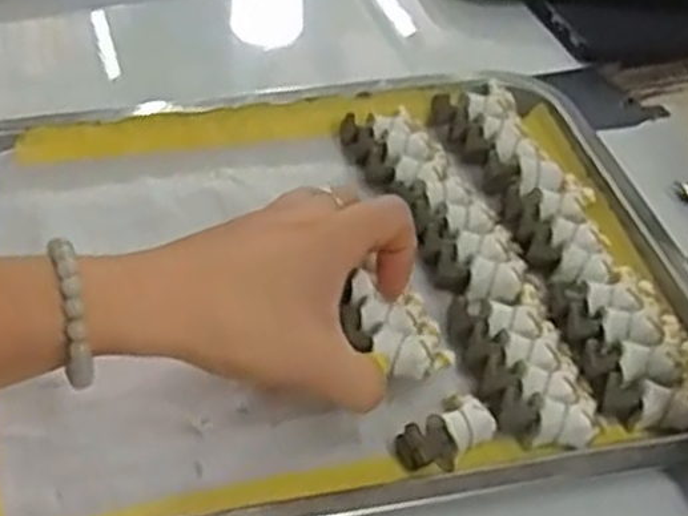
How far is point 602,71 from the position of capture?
629 mm

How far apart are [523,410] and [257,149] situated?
0.21 metres

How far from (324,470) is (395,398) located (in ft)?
0.15

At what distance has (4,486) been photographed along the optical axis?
0.38 m

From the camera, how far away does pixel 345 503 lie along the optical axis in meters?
0.37

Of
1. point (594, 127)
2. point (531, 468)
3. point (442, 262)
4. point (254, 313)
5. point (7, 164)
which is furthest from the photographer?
point (594, 127)

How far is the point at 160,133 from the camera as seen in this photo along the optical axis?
1.724ft

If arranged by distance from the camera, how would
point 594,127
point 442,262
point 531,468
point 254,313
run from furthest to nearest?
point 594,127
point 442,262
point 531,468
point 254,313

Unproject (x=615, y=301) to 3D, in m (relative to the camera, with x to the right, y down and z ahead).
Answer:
(0.119, 0.019, 0.446)

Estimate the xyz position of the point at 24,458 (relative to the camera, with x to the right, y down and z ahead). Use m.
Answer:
(-0.128, 0.080, 0.383)

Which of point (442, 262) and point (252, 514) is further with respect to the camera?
point (442, 262)

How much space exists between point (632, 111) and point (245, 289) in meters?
0.33

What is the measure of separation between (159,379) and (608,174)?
10.68 inches

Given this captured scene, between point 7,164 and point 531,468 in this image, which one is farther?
point 7,164

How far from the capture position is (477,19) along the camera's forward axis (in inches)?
26.03

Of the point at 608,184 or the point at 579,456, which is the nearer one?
the point at 579,456

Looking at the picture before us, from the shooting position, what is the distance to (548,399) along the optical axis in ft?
1.33

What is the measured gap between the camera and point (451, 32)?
2.171ft

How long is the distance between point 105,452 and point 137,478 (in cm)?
1.7

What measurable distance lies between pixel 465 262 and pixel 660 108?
0.22 metres

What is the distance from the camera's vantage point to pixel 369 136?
0.53 metres

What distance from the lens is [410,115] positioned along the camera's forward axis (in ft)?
1.80

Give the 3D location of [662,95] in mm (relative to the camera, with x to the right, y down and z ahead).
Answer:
(192, -99, 618)
